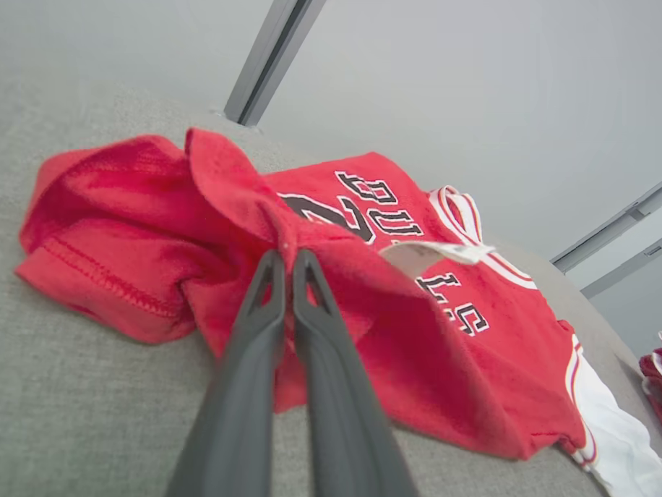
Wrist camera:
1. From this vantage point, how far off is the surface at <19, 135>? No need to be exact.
roughly 16 centimetres
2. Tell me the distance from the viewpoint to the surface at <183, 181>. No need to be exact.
roughly 13 centimetres
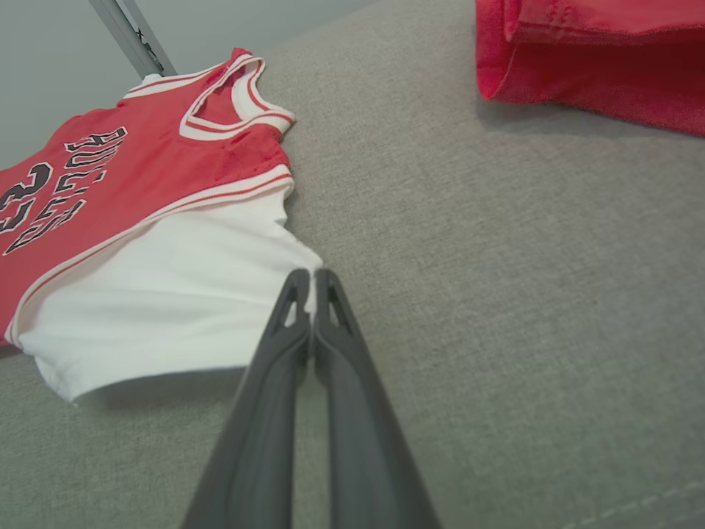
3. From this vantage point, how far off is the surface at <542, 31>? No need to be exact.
roughly 14 centimetres
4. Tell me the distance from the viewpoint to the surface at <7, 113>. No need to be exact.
roughly 60 centimetres
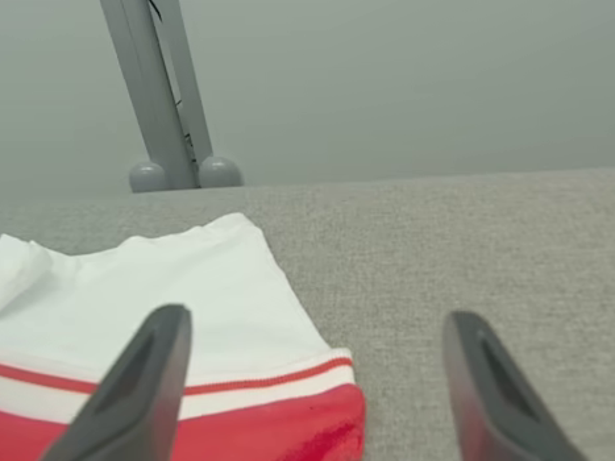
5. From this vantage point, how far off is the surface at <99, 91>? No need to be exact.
roughly 60 centimetres
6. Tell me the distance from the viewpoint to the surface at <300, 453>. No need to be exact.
roughly 16 centimetres
